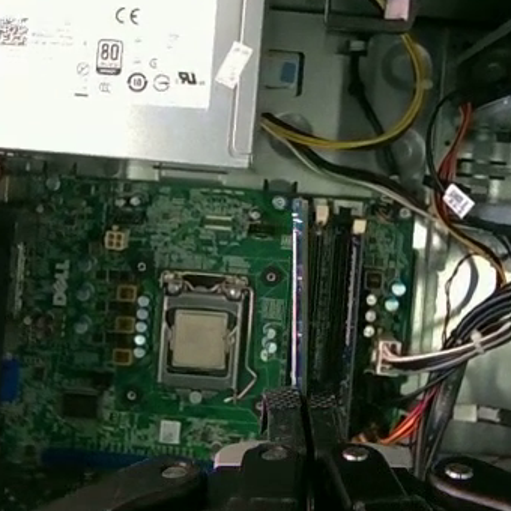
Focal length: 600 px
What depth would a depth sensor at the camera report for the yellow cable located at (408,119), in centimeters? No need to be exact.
31 cm
